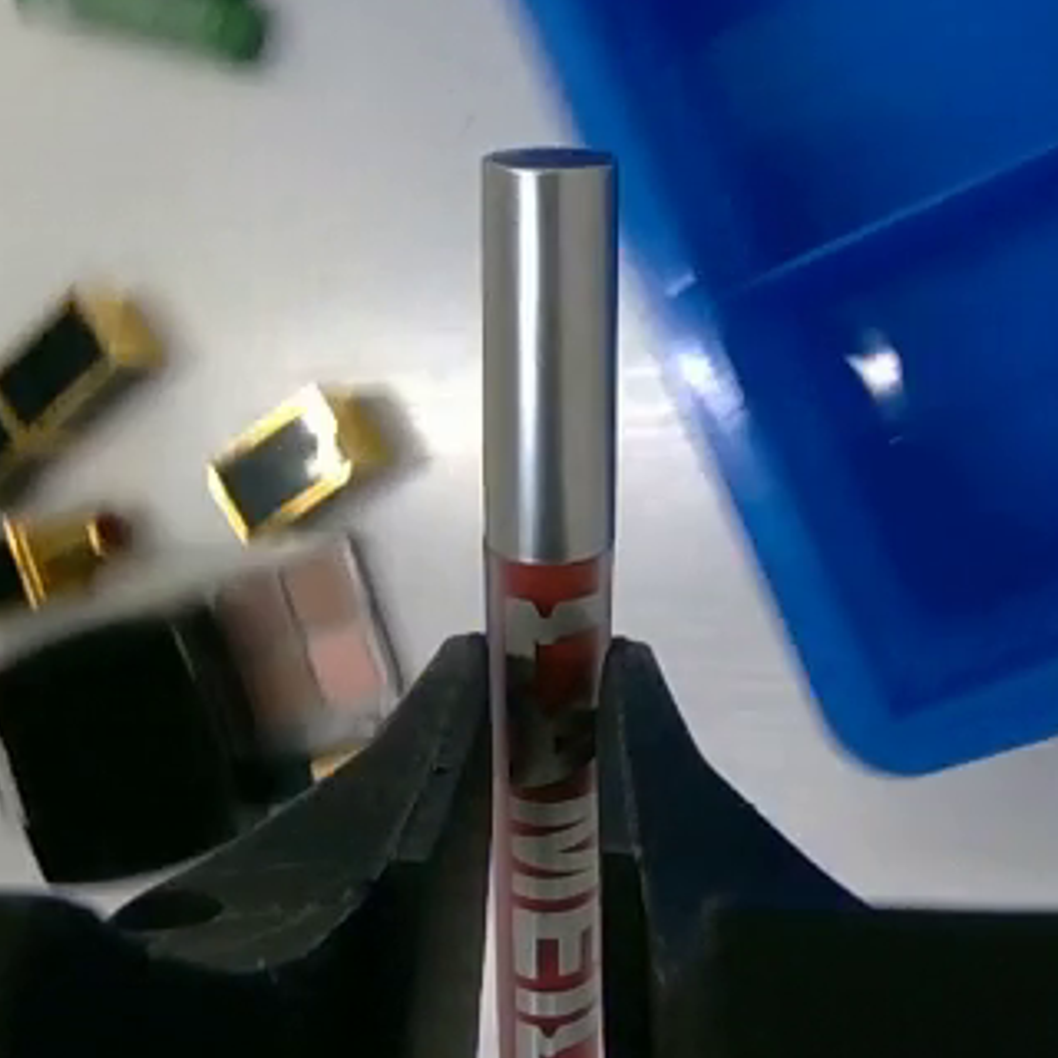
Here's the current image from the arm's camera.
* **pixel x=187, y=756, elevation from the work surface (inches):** 1.1
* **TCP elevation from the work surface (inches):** 6.4
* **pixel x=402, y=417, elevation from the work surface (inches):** 0.0
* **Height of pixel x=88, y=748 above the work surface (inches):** 1.1
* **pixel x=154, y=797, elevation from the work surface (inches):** 1.1
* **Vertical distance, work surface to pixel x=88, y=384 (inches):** 0.7
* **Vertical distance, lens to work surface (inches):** 11.9
